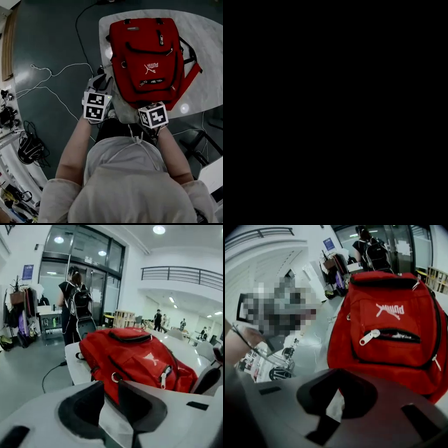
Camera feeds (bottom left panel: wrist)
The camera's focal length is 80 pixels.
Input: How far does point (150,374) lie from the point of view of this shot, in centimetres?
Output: Somewhere near 17.9 centimetres.
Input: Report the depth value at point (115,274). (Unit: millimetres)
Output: Its depth is about 3260 millimetres.
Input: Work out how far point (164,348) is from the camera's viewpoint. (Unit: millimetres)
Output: The depth is 292 millimetres.
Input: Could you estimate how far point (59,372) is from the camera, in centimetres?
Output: About 100.6 centimetres.
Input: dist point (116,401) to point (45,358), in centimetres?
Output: Looks like 167.5 centimetres.
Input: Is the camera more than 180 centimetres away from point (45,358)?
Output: no
